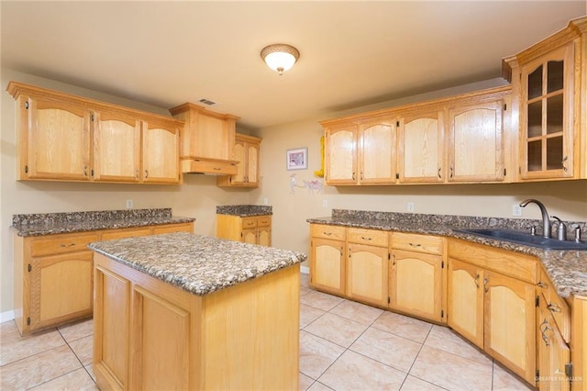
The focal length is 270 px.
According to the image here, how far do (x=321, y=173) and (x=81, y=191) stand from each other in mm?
2926

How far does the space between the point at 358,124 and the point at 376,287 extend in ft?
6.24

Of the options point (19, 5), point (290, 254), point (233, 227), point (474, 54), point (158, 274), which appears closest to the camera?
point (158, 274)

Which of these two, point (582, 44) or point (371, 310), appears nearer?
point (582, 44)

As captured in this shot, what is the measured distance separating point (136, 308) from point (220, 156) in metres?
2.86

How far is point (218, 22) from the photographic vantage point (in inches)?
72.2

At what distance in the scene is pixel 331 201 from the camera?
3895 millimetres

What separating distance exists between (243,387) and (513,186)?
288 centimetres

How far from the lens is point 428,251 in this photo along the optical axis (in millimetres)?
2545

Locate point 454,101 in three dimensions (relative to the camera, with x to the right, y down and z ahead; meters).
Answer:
(1.59, -0.93, 2.62)

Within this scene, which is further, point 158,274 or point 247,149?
point 247,149

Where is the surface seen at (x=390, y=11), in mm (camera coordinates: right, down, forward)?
(625, -1189, 1718)

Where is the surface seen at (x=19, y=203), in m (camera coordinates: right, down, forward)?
(-2.64, 0.08, 2.57)

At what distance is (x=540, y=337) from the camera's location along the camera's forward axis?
63.7 inches

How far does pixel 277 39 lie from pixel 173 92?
5.42 feet

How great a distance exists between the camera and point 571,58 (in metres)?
1.74

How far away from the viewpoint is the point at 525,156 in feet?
6.97

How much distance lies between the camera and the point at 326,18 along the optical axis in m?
1.79

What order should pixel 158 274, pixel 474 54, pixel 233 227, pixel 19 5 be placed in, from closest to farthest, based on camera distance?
pixel 158 274, pixel 19 5, pixel 474 54, pixel 233 227

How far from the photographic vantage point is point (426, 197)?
10.1 ft

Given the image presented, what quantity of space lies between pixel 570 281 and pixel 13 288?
163 inches

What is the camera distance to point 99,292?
5.23ft

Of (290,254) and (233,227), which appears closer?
(290,254)
